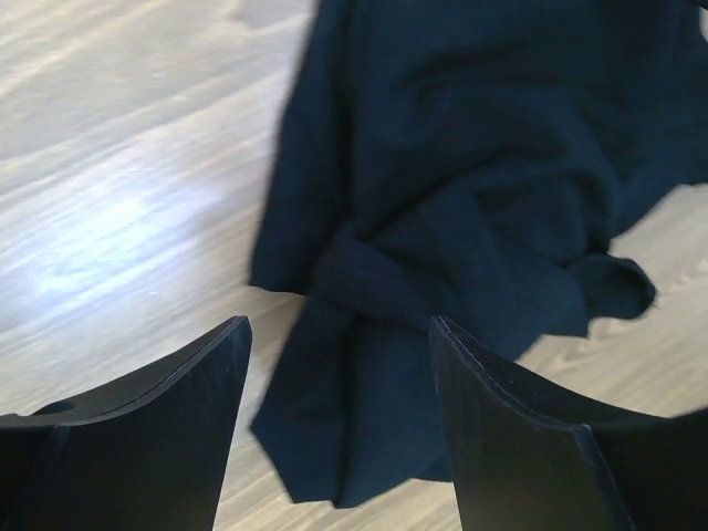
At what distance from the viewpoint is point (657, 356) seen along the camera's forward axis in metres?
0.327

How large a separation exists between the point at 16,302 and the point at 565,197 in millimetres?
272

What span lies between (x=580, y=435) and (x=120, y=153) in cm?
23.1

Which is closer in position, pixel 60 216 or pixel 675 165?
pixel 60 216

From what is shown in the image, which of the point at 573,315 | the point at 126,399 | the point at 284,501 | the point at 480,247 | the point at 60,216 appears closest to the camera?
the point at 126,399

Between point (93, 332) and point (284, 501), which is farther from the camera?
point (284, 501)

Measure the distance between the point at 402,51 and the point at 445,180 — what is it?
59 millimetres

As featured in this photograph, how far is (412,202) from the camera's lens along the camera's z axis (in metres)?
0.204

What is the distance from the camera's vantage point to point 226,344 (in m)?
0.122

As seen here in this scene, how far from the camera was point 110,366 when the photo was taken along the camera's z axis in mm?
230

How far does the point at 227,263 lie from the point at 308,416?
0.309ft

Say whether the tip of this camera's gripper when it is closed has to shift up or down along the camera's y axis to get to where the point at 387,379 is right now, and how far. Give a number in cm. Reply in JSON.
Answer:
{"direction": "down", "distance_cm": 2.9}

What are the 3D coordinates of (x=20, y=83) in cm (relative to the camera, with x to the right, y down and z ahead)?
(-15.6, -8.7, 19.8)

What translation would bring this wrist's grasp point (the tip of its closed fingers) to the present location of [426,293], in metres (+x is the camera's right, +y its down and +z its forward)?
(0.036, -0.009, 0.039)

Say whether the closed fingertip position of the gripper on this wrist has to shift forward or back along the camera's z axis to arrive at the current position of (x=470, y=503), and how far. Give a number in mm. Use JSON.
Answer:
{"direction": "back", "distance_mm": 49}

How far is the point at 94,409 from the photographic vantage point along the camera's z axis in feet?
0.232

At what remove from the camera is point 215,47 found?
8.49 inches

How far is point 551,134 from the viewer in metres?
0.191

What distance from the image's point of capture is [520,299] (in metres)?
0.200

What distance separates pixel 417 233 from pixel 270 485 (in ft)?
0.607

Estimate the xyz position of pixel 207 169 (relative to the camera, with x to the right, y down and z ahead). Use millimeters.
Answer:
(-78, -53, 225)

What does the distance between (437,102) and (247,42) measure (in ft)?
0.343

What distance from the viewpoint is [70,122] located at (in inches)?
8.11

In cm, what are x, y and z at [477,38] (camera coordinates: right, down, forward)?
(5.3, -10.2, 18.9)

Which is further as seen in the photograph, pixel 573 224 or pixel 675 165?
pixel 675 165

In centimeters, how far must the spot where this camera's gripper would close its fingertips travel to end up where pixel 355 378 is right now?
5.3

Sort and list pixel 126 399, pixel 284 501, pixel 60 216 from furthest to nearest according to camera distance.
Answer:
pixel 284 501, pixel 60 216, pixel 126 399
